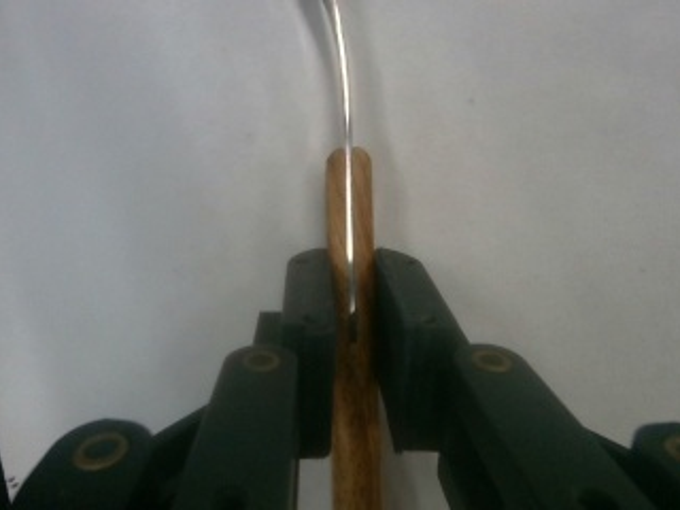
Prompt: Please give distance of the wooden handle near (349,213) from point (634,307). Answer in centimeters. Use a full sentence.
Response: The real-world distance between the wooden handle near (349,213) and point (634,307) is approximately 7.3 centimeters.

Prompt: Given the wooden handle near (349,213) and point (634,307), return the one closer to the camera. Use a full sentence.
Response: From the camera's viewpoint, the closer of the wooden handle near (349,213) and point (634,307) is the wooden handle near (349,213).

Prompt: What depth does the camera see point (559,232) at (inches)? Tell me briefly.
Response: The depth of point (559,232) is 4.4 inches.

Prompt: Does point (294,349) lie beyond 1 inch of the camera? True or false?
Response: true

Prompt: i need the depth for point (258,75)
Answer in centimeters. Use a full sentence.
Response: From the viewpoint of this photo, point (258,75) is 12.1 centimeters away.

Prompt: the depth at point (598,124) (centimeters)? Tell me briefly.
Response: The camera is separated from point (598,124) by 11.5 centimeters.

